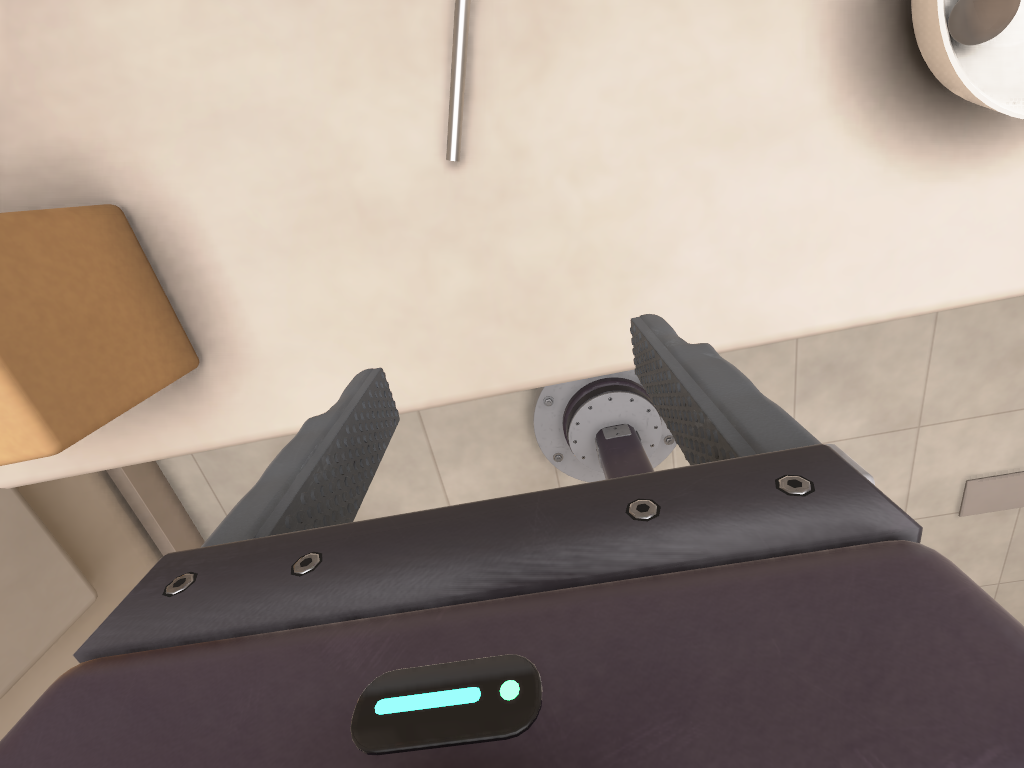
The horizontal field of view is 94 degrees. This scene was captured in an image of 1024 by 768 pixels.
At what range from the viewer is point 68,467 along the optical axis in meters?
0.370

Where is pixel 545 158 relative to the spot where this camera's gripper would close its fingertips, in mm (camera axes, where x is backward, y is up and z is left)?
(-95, 128, -21)

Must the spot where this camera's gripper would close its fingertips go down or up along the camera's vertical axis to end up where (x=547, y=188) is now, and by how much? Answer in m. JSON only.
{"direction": "up", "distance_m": 0.113}

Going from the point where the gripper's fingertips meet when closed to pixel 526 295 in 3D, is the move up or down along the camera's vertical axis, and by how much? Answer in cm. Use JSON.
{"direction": "up", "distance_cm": 5.3}

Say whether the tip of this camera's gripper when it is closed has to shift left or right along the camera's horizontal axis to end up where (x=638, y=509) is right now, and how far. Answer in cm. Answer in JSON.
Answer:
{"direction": "right", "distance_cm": 1.9}

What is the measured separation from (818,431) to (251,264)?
1.292 m

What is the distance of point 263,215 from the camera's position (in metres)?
0.294

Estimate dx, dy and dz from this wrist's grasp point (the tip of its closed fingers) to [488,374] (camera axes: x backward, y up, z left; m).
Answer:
(-0.152, 0.002, 0.016)

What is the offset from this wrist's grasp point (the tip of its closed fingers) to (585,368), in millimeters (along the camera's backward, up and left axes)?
(-150, 6, -53)

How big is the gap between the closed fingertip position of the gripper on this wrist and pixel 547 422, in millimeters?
943

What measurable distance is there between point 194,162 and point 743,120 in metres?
0.322

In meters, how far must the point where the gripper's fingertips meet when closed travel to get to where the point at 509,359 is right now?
0.148

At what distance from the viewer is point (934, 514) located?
128.6 cm

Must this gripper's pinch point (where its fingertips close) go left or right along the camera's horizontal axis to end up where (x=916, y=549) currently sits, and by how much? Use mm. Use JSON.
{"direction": "right", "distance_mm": 45}

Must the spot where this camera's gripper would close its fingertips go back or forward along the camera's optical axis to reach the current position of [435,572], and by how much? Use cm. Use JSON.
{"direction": "back", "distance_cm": 12.1}

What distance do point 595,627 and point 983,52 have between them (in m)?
0.373

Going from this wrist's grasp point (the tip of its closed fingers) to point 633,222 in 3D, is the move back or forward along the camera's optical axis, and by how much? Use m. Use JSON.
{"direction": "forward", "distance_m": 0.110}

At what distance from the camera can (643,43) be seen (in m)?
0.257

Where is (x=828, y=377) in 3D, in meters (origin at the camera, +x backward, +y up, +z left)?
(-1.121, 0.015, -0.747)

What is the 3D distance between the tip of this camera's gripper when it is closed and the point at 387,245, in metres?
0.162
